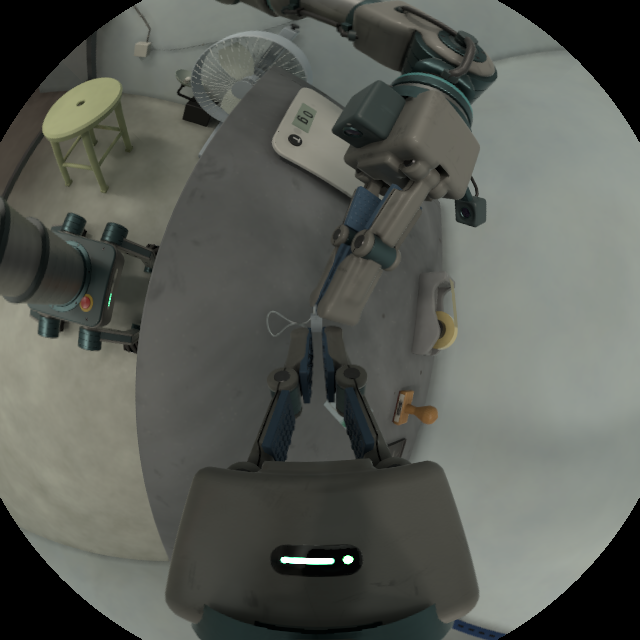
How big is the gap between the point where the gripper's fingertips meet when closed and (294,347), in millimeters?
19

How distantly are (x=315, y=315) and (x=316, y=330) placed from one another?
1.1 centimetres

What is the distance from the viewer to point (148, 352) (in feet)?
0.46

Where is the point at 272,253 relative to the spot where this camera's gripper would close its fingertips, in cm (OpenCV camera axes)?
(-4.5, -8.6, 7.0)

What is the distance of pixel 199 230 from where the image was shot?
0.528 ft

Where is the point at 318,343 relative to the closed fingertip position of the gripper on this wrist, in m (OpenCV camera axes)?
(0.000, 0.004, 0.108)

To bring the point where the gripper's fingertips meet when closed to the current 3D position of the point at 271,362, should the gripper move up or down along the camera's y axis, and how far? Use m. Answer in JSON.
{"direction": "down", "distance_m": 0.020}

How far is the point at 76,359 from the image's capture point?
526 millimetres

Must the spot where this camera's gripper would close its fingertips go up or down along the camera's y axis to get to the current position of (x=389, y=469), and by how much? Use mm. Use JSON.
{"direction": "down", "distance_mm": 18}

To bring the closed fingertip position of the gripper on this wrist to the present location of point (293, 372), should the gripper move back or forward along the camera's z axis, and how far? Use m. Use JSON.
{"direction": "back", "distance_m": 0.033}

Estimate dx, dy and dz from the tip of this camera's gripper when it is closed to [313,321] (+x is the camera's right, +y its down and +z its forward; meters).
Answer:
(-0.003, -0.021, 0.002)

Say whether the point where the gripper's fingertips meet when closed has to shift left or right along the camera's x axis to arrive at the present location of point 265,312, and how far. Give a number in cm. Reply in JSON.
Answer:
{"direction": "left", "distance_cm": 5.0}

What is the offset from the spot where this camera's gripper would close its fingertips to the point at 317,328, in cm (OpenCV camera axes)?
(0.0, -1.6, 0.4)

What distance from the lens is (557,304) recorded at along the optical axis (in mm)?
232

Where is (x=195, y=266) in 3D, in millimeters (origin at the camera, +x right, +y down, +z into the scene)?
(-105, -45, 162)

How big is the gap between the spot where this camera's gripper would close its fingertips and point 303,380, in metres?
0.03

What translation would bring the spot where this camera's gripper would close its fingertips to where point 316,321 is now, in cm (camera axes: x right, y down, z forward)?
(-0.1, -2.1, 0.2)

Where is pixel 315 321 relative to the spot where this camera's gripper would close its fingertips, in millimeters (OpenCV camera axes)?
(-1, -21, 2)
